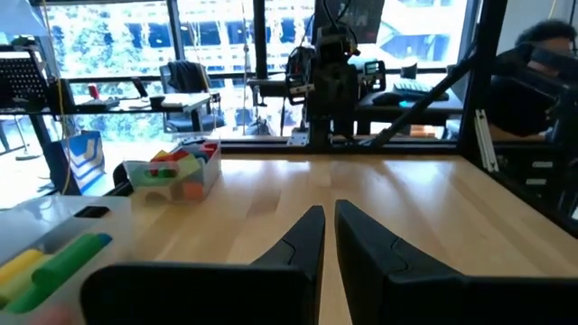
the spot at (76, 19) or the spot at (60, 208) farther away: The spot at (76, 19)
the spot at (182, 77) depth: 10 feet
estimated depth of the spot at (539, 270): 1 foot
sensor-to-spot at (447, 52) distance: 11 feet
